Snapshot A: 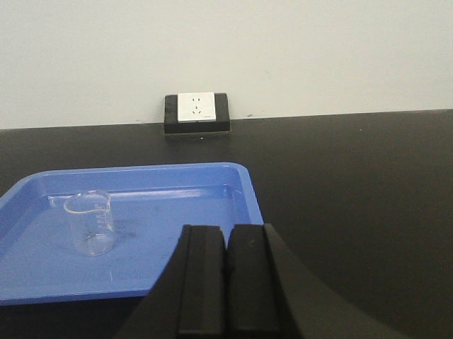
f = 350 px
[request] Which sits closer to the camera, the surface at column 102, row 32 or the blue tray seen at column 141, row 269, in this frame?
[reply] The blue tray seen at column 141, row 269
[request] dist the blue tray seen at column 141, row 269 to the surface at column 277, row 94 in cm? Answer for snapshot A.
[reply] 60.1 cm
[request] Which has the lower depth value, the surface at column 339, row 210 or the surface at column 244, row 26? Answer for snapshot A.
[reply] The surface at column 339, row 210
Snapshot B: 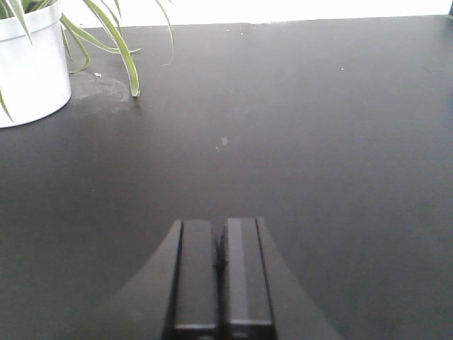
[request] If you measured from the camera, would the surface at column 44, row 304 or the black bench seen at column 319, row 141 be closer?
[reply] The surface at column 44, row 304
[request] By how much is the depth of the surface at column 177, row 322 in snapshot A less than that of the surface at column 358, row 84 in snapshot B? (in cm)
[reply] 43.3 cm
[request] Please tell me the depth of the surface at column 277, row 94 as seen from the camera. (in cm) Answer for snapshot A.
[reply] 87.0 cm
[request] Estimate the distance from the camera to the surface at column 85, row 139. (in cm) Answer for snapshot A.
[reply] 76.9 cm
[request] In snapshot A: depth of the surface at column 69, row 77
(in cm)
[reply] 81.7 cm
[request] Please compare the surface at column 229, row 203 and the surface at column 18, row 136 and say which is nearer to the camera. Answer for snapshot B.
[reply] The surface at column 229, row 203
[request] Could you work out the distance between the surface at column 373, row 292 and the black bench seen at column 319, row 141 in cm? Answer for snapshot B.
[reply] 18.7 cm
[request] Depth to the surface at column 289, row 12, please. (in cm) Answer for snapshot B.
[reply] 82.0 cm
